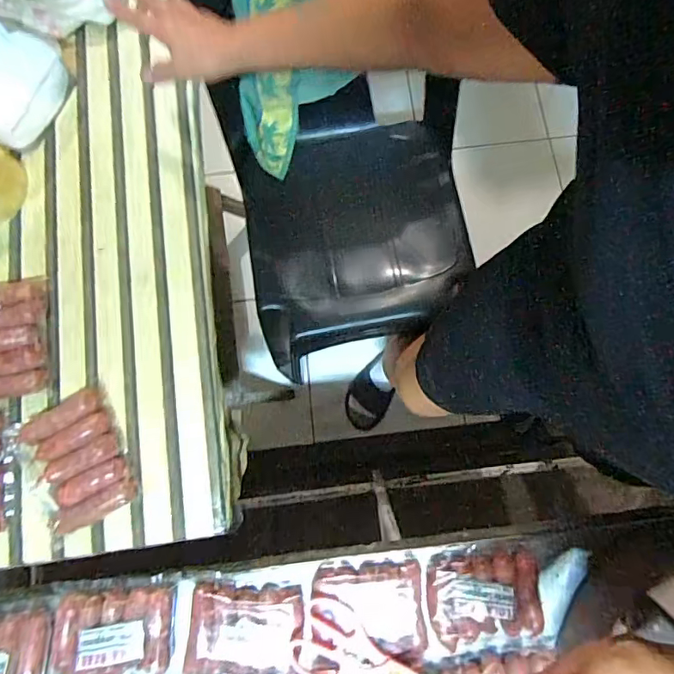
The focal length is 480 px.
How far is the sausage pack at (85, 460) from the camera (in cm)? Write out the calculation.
Edge pixels: (57, 404), (104, 519)
True span ~ 13.9 cm
Span in the image = sqrt((104 - 57)**2 + (519 - 404)**2) = 124 px
Distance from the camera = focal length * true span / span in the image = 480 * 13.9 / 124 = 53.8 cm
